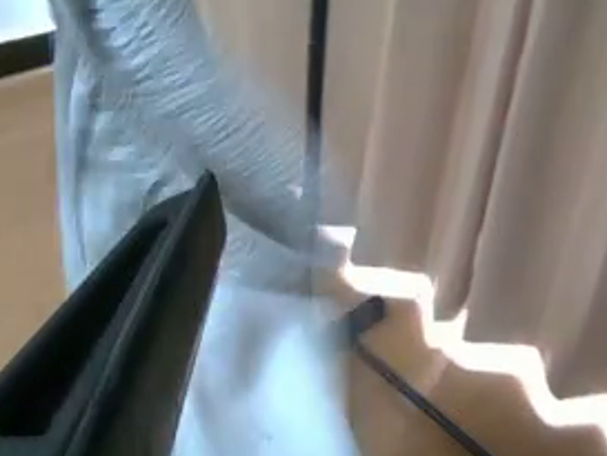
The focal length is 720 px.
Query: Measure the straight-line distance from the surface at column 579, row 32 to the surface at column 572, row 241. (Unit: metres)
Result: They're about 0.315 m apart.
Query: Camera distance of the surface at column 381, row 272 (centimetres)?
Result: Close to 132.1 cm.
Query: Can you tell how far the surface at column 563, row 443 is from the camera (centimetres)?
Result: 104.4 cm, roughly.
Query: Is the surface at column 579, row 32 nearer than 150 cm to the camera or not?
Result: Yes
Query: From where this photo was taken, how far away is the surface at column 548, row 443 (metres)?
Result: Maybe 1.047 m.
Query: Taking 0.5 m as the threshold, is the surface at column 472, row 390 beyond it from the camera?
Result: Yes
